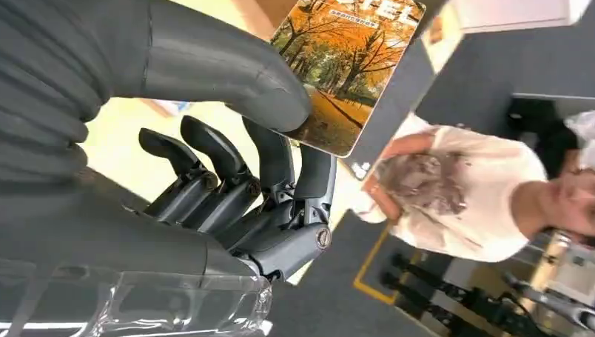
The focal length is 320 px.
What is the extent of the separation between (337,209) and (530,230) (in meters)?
0.520

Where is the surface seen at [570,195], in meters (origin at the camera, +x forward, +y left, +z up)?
(0.702, -0.614, -0.060)

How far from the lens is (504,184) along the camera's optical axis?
2.802 ft

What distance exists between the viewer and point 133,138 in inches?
17.69

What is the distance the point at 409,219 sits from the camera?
1.011m

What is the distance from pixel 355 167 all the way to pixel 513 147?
1.673ft

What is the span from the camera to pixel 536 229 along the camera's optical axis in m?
0.792

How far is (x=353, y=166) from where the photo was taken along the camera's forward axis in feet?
2.312

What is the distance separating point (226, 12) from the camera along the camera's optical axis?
19.38 inches

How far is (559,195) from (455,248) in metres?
0.290

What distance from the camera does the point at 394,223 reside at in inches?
41.33

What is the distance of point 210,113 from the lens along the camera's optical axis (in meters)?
0.506

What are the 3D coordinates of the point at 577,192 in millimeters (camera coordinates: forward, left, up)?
(689, -620, -54)

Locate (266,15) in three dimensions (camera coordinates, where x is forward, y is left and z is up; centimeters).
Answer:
(53.1, 5.1, 25.3)

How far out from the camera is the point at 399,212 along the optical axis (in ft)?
3.395
